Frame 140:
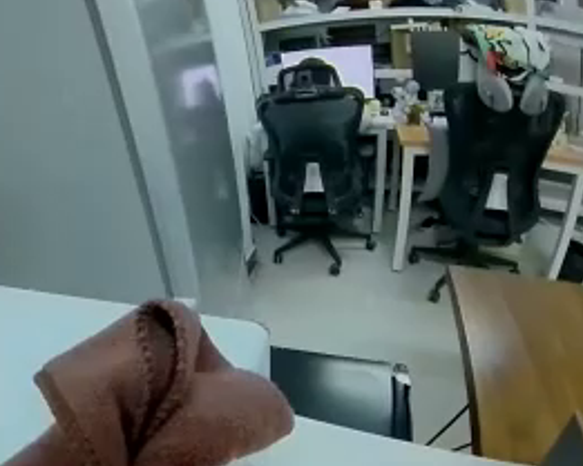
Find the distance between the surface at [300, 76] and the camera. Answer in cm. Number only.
171.3
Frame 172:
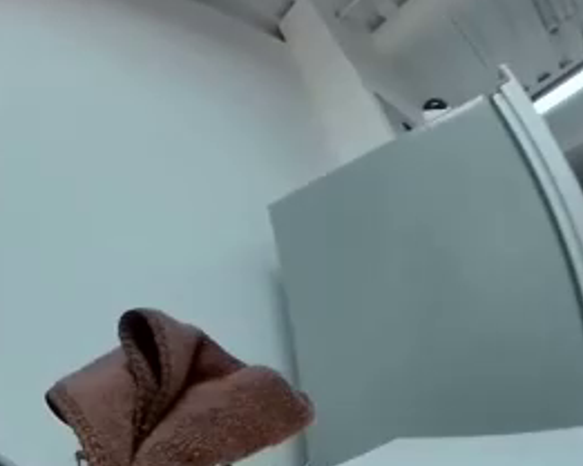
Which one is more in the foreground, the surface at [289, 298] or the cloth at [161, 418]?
cloth at [161, 418]
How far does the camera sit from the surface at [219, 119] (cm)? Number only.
110.8
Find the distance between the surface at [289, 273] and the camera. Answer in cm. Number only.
75.5
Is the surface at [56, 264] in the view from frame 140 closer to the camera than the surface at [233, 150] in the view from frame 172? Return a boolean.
true
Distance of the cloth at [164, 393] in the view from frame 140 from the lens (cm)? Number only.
8.7
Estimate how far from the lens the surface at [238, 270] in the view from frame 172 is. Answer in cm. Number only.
84.2
